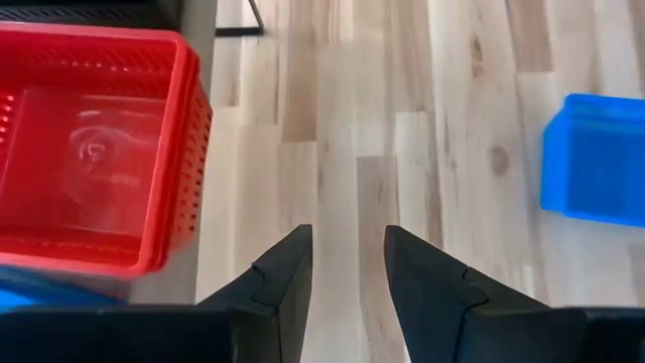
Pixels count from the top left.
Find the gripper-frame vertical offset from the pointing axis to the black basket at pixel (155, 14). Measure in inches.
3.4in up
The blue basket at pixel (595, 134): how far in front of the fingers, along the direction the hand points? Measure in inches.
9.6in
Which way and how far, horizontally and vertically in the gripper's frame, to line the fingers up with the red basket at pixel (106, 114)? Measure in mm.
163mm to the left, 24mm up
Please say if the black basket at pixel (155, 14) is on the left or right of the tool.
Left
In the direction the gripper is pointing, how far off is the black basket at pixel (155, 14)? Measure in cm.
13.7cm
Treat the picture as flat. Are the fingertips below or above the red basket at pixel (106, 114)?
Below
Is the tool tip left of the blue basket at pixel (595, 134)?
Yep
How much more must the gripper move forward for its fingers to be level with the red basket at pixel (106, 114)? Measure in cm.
13.1cm
